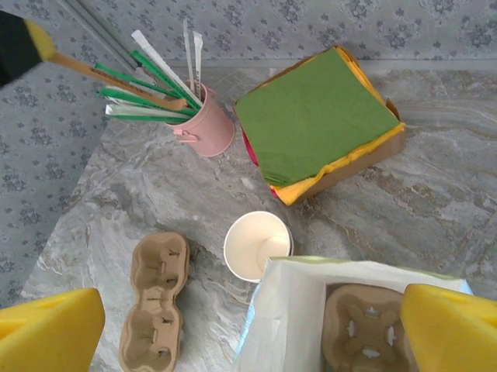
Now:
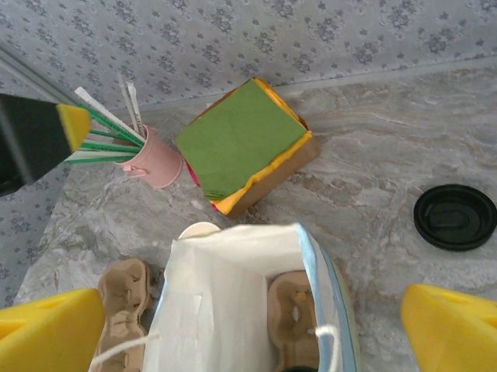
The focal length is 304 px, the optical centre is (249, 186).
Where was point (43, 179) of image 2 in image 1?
[81, 126]
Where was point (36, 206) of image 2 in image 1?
[72, 153]
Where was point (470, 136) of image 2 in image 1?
out of view
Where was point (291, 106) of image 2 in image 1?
[376, 87]
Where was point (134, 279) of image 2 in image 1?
[171, 252]
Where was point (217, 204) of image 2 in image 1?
[278, 190]
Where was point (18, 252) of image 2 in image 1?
[50, 198]
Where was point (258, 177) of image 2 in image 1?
[331, 168]
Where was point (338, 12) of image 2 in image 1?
out of view
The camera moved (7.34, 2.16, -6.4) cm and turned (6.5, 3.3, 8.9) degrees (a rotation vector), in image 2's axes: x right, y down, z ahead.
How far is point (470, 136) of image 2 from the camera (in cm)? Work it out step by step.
Match in image 1: out of view, so can't triangulate
Depth ≈ 45.2 cm
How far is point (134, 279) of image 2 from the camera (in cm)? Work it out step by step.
Match in image 1: (171, 252)
Lens distortion: small
With the camera's turn undone = (171, 252) rotated by (-6.5, -3.3, -8.9) degrees = (164, 304)
Disparity in x = 164 − 134 = 30 px
Pixels from centre = 164 − 249 = -85 px
Depth = (focal length × move right − pixels from centre × move ahead) / disparity = (304 × 7.34 − (-85) × (-6.4)) / 30 = (2231.36 − 544) / 30 = 1687.36 / 30 = 56.2 cm
